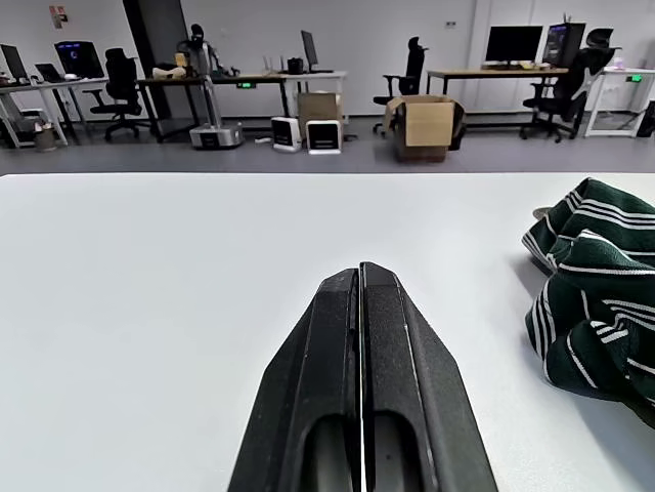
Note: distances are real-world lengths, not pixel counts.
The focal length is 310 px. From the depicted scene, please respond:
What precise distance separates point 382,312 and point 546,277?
245mm

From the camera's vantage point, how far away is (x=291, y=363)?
0.062 m

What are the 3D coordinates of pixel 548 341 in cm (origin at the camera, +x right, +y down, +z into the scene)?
(12.0, 4.5, 17.7)

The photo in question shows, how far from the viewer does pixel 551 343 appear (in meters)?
0.173

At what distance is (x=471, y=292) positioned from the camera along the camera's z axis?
0.237m

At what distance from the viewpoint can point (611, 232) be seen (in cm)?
19.3

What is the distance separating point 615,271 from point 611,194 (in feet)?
0.300

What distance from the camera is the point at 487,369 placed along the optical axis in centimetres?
17.6

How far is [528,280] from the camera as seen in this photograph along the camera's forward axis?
0.250 meters

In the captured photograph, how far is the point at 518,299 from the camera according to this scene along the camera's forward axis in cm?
23.1

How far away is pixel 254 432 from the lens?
0.178 ft

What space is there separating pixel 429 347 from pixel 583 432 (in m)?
0.142

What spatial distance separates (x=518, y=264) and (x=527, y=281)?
23 millimetres

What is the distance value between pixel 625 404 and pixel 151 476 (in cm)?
22.2

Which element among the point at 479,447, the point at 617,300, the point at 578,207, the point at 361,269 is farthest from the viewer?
the point at 578,207

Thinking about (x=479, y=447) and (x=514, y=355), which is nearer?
(x=479, y=447)

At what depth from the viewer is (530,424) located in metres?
0.150

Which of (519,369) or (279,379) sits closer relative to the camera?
(279,379)

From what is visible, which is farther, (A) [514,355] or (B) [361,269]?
(A) [514,355]

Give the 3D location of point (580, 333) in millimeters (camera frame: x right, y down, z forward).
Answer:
(121, 35, 155)

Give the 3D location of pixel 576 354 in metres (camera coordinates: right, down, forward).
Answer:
(0.119, 0.045, 0.155)

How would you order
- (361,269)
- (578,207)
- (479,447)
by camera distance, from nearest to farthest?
(479,447) → (361,269) → (578,207)

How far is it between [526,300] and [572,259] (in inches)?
2.74
